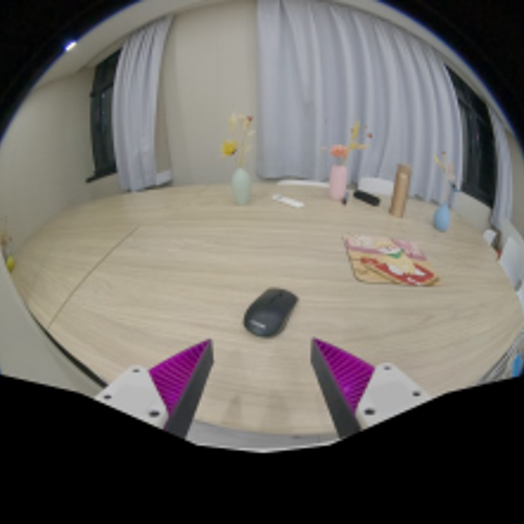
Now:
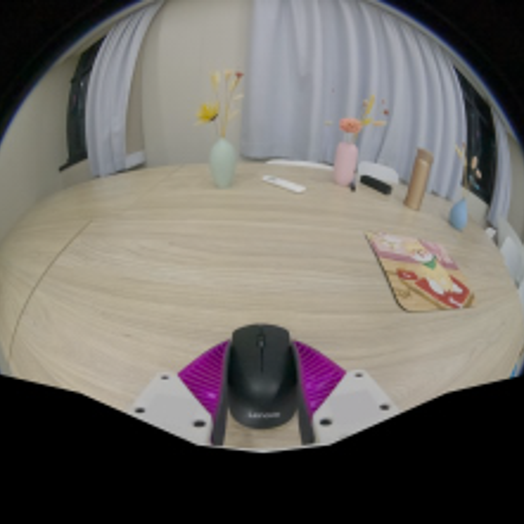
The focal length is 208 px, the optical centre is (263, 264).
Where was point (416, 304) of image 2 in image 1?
[371, 278]
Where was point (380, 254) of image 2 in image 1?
[350, 248]
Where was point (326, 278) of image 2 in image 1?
[305, 261]
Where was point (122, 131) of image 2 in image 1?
[151, 151]
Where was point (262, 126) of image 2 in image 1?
[274, 150]
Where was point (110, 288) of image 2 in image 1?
[166, 266]
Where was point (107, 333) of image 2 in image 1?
[166, 289]
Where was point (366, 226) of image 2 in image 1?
[345, 230]
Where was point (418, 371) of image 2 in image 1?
[365, 316]
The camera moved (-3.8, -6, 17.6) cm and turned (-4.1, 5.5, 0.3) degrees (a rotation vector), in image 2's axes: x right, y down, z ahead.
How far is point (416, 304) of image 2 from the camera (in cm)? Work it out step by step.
In image 1: (371, 278)
Lens distortion: too large to triangulate
Depth ≈ 24.0 cm
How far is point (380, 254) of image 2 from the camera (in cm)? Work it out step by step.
In image 1: (350, 248)
Lens distortion: too large to triangulate
Depth ≈ 32.7 cm
